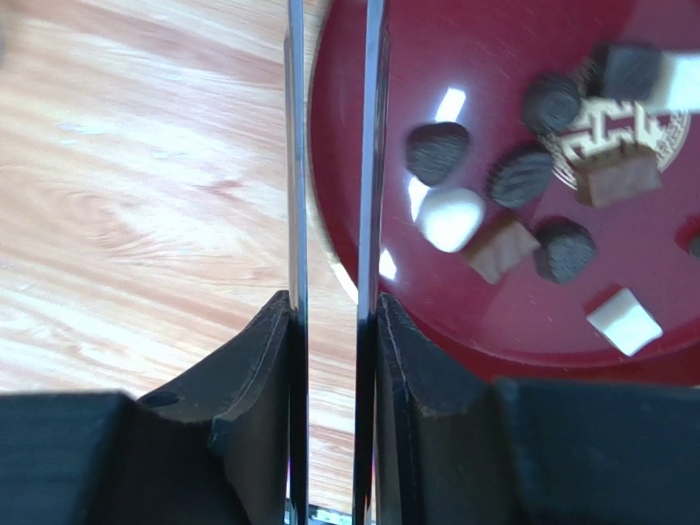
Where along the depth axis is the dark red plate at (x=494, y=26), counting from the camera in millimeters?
The dark red plate at (x=494, y=26) sits 231 mm from the camera.

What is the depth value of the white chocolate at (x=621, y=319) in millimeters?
The distance between the lens and the white chocolate at (x=621, y=319) is 265 mm.

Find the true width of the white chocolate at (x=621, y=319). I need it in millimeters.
The white chocolate at (x=621, y=319) has a width of 30 mm.

